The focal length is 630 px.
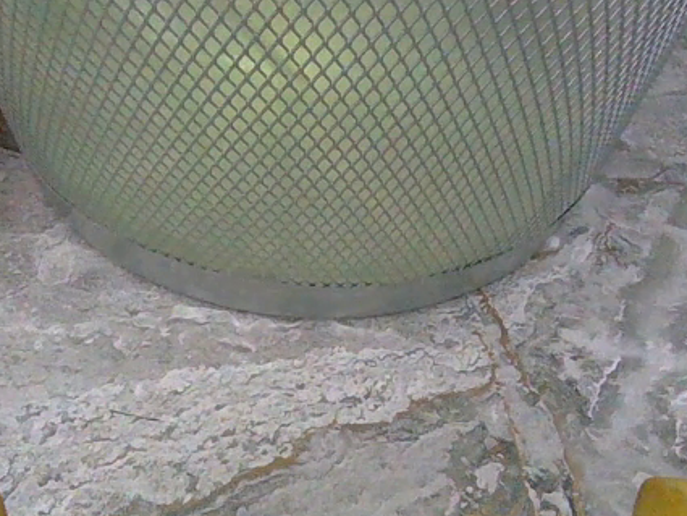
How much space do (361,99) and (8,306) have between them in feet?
0.397

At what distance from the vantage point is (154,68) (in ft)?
0.389

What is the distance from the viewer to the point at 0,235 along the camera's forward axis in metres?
0.190

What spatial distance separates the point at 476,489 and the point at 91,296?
118 mm

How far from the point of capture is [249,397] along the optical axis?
16.5 cm

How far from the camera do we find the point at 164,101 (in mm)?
124

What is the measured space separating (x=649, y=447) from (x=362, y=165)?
0.108m

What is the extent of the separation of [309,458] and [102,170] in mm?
86

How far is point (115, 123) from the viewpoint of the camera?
13.3 cm

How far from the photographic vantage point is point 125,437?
0.154 metres

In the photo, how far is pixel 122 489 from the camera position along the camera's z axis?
0.479 feet

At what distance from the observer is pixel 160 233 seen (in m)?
0.160

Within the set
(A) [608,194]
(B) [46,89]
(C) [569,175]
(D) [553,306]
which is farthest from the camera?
(A) [608,194]

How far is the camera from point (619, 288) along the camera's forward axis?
199mm

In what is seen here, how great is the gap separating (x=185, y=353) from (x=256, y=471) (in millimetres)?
39

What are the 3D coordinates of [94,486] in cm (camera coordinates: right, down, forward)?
(-5.9, 5.4, 14.6)

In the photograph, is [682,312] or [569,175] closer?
[569,175]

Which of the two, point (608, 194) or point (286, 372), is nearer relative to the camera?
point (286, 372)

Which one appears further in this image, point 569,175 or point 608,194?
point 608,194

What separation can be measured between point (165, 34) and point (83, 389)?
3.78 inches

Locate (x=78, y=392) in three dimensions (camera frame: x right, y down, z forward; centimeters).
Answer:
(-6.9, 3.5, 16.0)

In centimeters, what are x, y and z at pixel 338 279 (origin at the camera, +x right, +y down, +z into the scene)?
(-0.1, 0.5, 16.3)

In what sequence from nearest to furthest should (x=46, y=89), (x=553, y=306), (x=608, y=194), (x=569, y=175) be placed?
(x=46, y=89) < (x=569, y=175) < (x=553, y=306) < (x=608, y=194)
